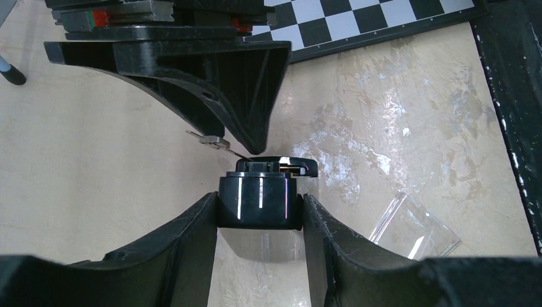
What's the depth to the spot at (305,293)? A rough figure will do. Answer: About 0.30 m.
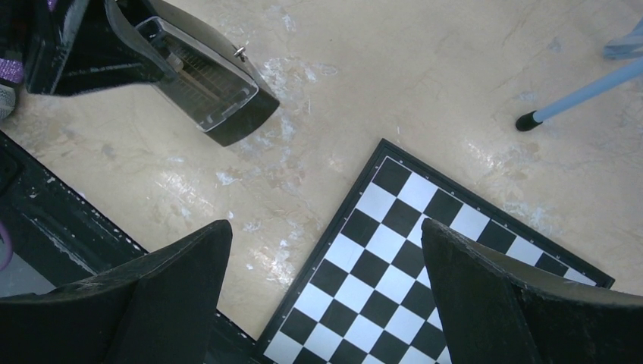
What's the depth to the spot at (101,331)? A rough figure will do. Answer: About 0.06 m.
